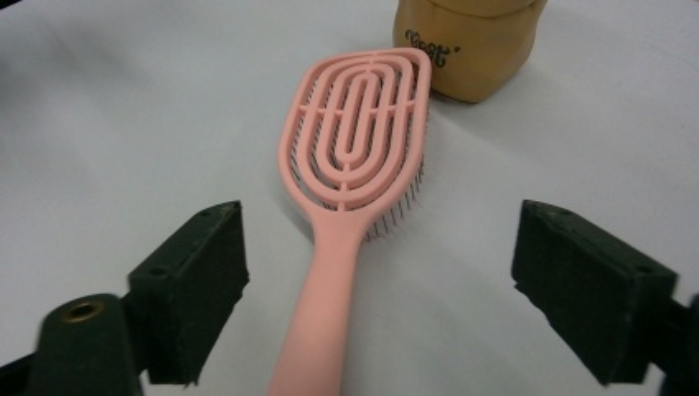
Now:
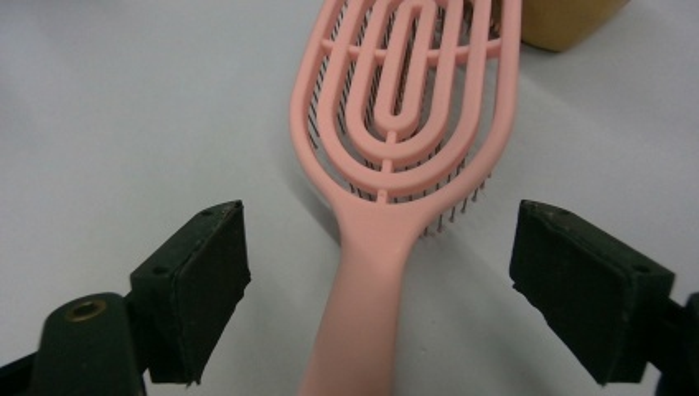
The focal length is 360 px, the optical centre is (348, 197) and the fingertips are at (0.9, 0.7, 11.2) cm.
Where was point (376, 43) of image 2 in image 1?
[336, 106]
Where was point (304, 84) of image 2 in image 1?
[287, 135]
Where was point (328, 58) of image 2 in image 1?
[304, 117]
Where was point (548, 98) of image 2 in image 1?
[467, 136]
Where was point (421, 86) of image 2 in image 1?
[365, 133]
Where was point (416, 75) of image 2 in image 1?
[362, 125]
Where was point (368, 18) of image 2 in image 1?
[330, 91]
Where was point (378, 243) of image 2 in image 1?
[337, 240]
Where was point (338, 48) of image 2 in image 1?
[310, 110]
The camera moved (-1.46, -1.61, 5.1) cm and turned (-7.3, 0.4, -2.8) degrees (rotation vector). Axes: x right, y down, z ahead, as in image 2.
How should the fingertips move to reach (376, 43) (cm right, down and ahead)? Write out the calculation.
In image 1: (336, 106)
Lens distortion: small
Corrected for the turn = (336, 106) rotated by (7.3, -0.4, 2.8) degrees = (339, 55)
Parallax in x = 339 − 376 = -37 px
Pixels from centre = 339 − 348 = -9 px
Depth = (focal length × move right − pixels from centre × move ahead) / parallax = (360 × (-1.46) − (-9) × 5.1) / (-37) = (-525.6 − (-45.9)) / (-37) = -479.7 / (-37) = 13.0 cm
Right of the camera = (x − centre x) × depth / focal length = (376 − 348) × 13.0 / 360 = 1.0 cm
Down from the camera = (y − centre y) × depth / focal length = (43 − 197) × 13.0 / 360 = -5.6 cm
From the fingertips = (right, down, depth) − fingertips = (1.0, -5.6, 13.0) − (0.9, 0.7, 11.2) = (0.1, -6.3, 1.8) cm
Would the fingertips close on that exact spot? no
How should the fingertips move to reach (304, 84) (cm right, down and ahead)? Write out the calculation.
In image 1: (287, 135)
Lens distortion: small
Corrected for the turn = (287, 135) rotated by (7.3, -0.4, 2.8) degrees = (287, 83)
Parallax in x = 287 − 304 = -17 px
Pixels from centre = 287 − 348 = -61 px
Depth = (focal length × move right − pixels from centre × move ahead) / parallax = (360 × (-1.46) − (-61) × 5.1) / (-17) = (-525.6 − (-311.1)) / (-17) = -214.5 / (-17) = 12.6 cm
Right of the camera = (x − centre x) × depth / focal length = (304 − 348) × 12.6 / 360 = -1.5 cm
Down from the camera = (y − centre y) × depth / focal length = (84 − 197) × 12.6 / 360 = -4.0 cm
From the fingertips = (right, down, depth) − fingertips = (-1.5, -4.0, 12.6) − (0.9, 0.7, 11.2) = (-2.4, -4.7, 1.4) cm
Would the fingertips close on that exact spot? no
